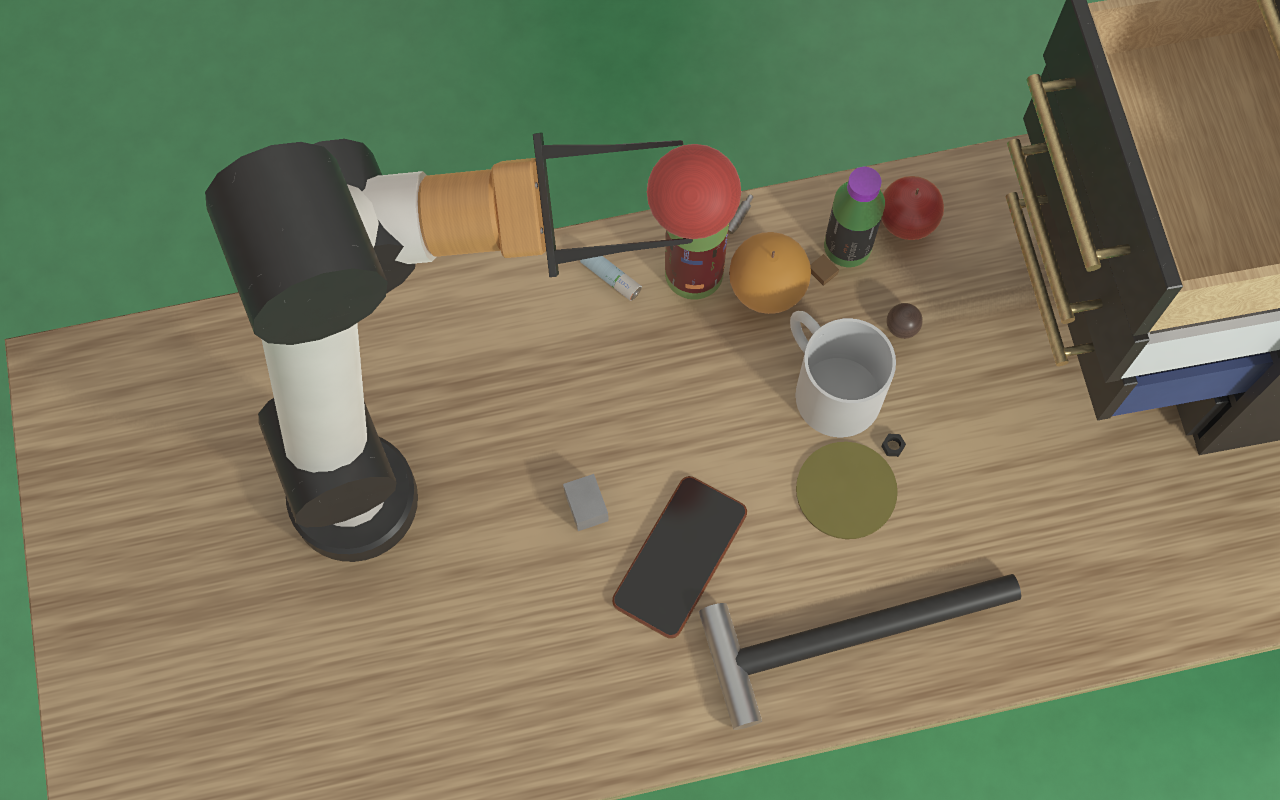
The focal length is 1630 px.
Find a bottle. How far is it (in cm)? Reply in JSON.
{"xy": [855, 218], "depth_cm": 152.2}
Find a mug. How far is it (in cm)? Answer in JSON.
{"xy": [842, 373], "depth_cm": 157.1}
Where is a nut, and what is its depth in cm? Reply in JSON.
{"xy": [893, 438], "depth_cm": 154.5}
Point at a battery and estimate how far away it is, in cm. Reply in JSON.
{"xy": [613, 276], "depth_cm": 159.3}
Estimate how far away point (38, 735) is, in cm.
221.4
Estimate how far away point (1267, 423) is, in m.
1.485
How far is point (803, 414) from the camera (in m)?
1.551
